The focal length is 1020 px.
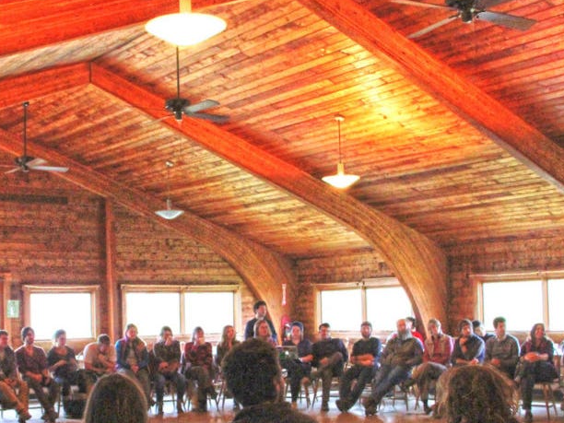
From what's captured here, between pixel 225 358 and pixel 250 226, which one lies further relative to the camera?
pixel 250 226

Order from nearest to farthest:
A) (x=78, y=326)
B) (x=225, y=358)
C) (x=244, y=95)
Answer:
(x=225, y=358) < (x=244, y=95) < (x=78, y=326)

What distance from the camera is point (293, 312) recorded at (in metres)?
17.5

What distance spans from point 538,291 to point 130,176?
6.07 metres

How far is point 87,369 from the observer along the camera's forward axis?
11797 millimetres

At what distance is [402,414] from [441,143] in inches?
118

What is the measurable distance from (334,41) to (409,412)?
14.0 feet

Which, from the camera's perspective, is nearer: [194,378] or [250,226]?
[194,378]

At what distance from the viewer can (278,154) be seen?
43.7 ft

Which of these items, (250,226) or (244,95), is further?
(250,226)

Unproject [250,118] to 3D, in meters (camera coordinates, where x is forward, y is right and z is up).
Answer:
(12.19, -0.38, 1.11)

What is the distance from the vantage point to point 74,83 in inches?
449

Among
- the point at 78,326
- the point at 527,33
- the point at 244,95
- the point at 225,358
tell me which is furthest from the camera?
the point at 78,326

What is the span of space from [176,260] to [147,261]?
584mm

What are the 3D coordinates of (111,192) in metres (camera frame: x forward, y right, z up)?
(15.66, -2.62, 0.30)

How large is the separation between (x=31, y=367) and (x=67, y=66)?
341 cm

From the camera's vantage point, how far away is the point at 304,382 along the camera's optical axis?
1218cm

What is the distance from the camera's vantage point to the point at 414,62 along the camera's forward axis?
9588 millimetres

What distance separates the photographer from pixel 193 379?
12380 mm

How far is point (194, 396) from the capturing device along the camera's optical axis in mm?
12406

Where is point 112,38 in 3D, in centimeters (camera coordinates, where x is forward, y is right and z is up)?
(1037, -172, 177)

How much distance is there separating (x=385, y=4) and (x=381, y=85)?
5.05 ft

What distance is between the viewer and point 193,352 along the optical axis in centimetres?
1248
